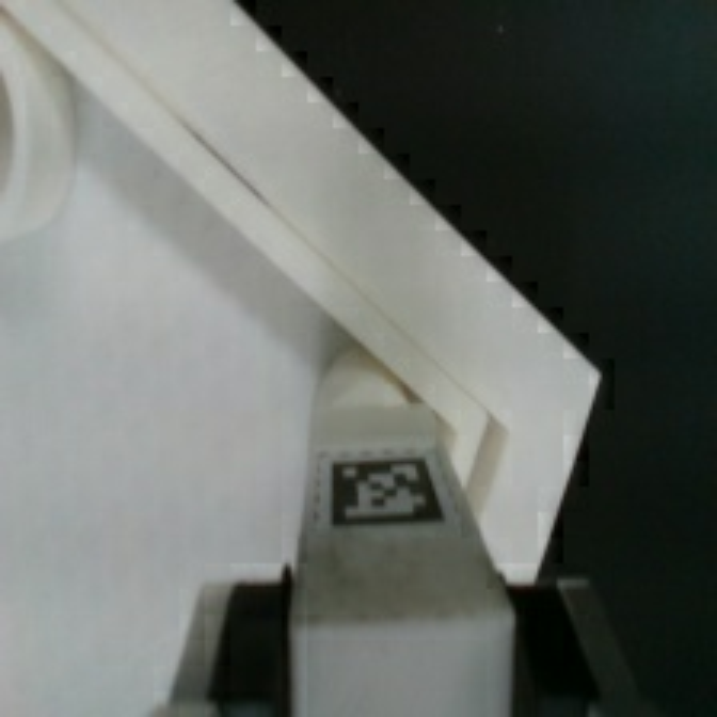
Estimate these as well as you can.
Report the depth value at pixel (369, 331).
Roughly 13.4 cm.
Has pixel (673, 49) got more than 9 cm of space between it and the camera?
Yep.
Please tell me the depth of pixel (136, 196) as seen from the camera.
Roughly 15.0 cm.
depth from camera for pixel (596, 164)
Roughly 16.3 cm.
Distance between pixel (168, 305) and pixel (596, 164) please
Roughly 13.7 cm.
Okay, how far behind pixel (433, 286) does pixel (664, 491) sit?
Roughly 4.3 cm.
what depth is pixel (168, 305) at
Roughly 15.4 cm.
